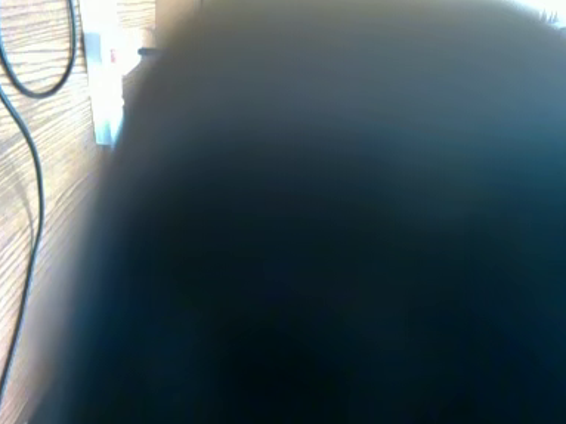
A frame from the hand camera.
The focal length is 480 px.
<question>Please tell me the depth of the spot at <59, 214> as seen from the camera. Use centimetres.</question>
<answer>Around 52.9 centimetres.</answer>
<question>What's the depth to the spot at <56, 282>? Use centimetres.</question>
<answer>53.2 centimetres from the camera.</answer>
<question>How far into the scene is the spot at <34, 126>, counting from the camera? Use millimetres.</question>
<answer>About 461 millimetres.</answer>
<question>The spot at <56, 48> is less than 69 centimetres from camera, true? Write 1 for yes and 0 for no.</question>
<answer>1</answer>
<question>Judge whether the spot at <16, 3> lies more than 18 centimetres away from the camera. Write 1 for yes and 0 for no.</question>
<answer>1</answer>
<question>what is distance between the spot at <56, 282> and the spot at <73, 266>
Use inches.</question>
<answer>About 1.8 inches, straight-line.</answer>
